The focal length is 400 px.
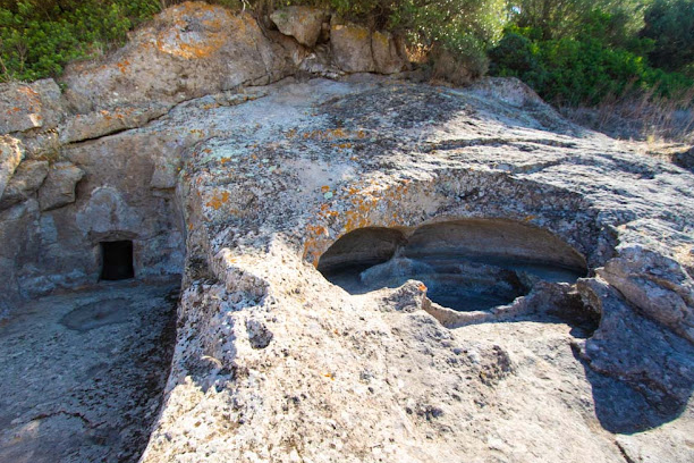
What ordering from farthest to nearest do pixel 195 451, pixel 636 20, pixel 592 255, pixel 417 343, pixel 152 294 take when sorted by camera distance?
1. pixel 636 20
2. pixel 152 294
3. pixel 592 255
4. pixel 417 343
5. pixel 195 451

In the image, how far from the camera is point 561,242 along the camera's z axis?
4.25 meters

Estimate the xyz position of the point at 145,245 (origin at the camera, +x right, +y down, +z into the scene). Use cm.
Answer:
(-294, 21, 587)

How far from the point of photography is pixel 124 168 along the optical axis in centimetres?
555

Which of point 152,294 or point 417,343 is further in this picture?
point 152,294

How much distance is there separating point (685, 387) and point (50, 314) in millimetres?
6263

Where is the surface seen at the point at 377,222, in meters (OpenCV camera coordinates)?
(0.31, -0.09, 4.14)

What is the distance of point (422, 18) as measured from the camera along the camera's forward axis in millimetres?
6810

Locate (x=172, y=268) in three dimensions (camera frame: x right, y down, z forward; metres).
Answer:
(-2.56, 0.54, 5.91)

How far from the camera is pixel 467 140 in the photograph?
5060 mm

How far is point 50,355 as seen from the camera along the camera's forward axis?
4015 mm

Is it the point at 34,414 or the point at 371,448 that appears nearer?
the point at 371,448

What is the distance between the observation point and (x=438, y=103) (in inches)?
238

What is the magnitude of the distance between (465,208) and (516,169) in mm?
735

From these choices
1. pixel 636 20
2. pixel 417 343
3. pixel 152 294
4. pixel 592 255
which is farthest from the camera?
pixel 636 20

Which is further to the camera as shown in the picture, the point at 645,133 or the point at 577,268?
the point at 645,133

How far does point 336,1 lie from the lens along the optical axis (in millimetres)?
6453

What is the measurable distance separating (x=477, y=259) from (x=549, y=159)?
4.60 feet

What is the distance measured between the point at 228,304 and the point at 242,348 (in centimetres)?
52

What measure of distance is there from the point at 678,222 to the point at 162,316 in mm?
5467

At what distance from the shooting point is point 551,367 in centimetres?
306

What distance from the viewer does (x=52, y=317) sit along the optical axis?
15.6 feet

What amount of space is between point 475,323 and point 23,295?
18.1 ft
